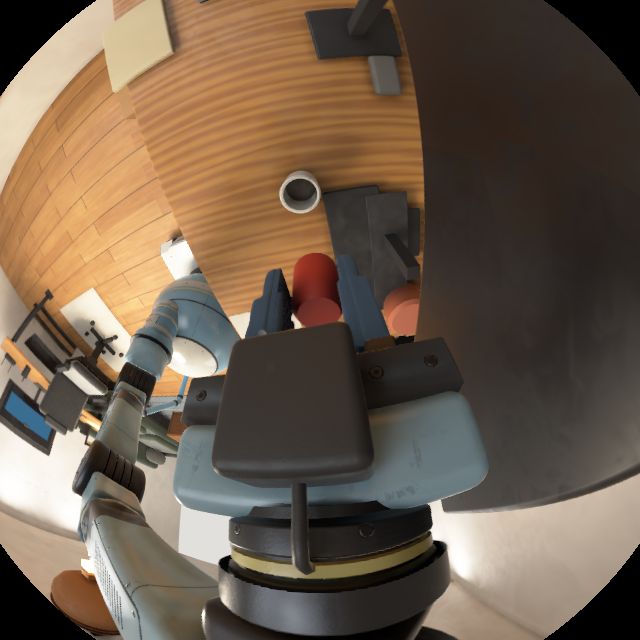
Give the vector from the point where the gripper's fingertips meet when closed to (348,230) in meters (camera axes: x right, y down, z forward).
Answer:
(0.073, -0.186, 0.375)

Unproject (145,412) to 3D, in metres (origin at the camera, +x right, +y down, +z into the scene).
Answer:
(-0.803, 0.426, 0.816)

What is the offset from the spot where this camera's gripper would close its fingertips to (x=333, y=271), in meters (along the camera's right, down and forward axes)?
(0.015, -0.007, 0.010)

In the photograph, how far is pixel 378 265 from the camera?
1.959 ft

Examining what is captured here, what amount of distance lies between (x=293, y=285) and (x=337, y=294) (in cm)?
3.5

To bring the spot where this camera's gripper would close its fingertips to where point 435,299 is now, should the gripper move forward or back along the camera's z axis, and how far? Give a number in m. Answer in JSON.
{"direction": "forward", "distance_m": 0.157}

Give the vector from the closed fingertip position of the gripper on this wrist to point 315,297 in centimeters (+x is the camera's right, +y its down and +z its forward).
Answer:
(0.2, 1.4, -1.4)

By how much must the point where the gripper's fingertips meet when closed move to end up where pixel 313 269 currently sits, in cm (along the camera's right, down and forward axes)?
(0.0, -0.7, 0.3)

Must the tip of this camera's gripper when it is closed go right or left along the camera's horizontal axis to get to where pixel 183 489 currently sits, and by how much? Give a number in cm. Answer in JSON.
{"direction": "left", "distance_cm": 3.6}

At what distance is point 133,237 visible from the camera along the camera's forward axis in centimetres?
118.9

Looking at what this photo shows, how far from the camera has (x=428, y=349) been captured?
0.07m

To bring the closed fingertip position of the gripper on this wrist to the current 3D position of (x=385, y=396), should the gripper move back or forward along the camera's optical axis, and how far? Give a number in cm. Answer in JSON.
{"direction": "back", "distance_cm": 9.4}

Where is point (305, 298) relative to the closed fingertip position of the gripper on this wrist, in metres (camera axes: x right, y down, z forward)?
(-0.004, 0.014, -0.012)

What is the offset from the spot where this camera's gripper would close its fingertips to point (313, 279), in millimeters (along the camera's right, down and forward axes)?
(1, 1, -6)

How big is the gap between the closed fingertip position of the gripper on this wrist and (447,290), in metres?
0.20

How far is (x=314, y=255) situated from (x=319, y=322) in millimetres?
53

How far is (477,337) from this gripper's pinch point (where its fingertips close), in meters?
0.19

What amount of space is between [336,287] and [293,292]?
0.03m

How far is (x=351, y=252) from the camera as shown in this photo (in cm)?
57.2

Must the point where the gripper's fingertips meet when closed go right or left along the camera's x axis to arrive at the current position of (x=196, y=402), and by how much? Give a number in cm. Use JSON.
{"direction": "left", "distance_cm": 3.9}
